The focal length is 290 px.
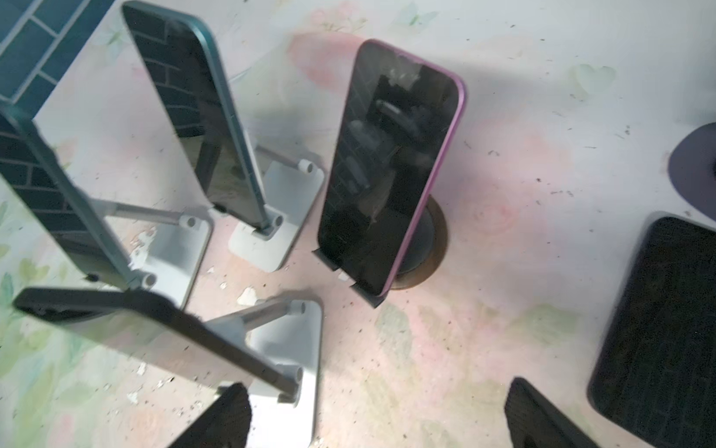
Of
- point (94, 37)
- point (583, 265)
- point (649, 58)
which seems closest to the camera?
point (583, 265)

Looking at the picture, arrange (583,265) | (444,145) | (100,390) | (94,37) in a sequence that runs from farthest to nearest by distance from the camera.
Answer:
(94,37), (100,390), (583,265), (444,145)

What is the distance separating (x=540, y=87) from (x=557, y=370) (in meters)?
0.238

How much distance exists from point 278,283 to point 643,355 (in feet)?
0.969

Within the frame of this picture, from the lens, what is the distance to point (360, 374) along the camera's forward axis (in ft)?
0.807

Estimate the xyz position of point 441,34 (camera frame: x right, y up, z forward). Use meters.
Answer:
(0.096, 0.200, 0.329)

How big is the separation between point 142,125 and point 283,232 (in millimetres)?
282

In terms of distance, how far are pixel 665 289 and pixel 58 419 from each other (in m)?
0.560

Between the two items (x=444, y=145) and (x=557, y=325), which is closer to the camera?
(x=444, y=145)

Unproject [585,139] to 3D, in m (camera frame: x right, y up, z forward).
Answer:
(0.205, 0.071, 0.254)

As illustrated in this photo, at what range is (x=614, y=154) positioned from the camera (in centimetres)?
24.4

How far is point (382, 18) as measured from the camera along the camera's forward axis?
0.359 metres

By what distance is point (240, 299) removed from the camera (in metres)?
0.296

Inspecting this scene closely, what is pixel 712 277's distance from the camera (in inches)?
7.77

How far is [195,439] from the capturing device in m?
0.072

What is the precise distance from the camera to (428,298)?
0.249 m

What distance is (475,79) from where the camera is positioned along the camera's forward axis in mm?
301

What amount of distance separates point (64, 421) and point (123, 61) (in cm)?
45.4

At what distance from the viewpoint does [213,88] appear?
173 millimetres

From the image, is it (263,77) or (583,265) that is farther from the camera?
(263,77)

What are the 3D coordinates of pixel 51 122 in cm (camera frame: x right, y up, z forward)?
(-46.7, 14.5, 46.9)

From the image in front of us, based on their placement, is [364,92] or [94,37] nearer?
[364,92]

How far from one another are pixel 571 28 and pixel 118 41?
0.641 m
